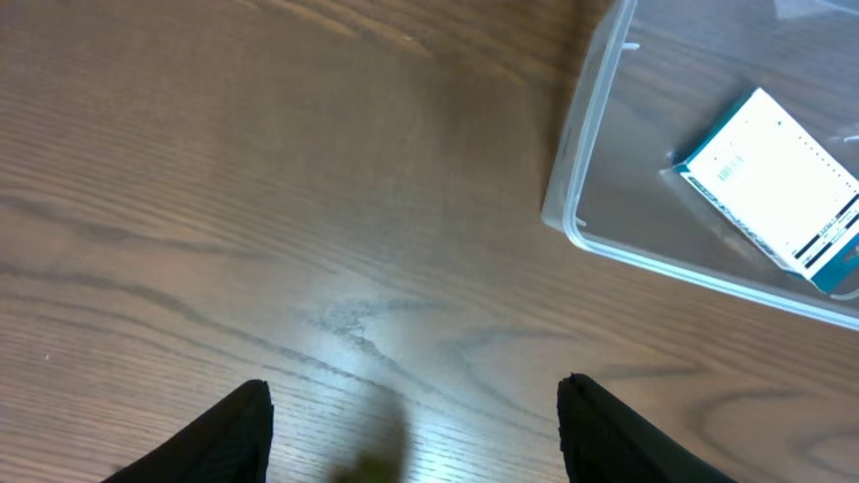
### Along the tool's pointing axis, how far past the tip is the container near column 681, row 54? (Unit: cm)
About 29.7 centimeters along the axis.

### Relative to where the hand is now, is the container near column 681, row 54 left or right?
Right!

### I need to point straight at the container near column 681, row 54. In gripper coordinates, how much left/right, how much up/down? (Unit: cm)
The gripper should go 19.4 centimeters right and 5.6 centimeters up.

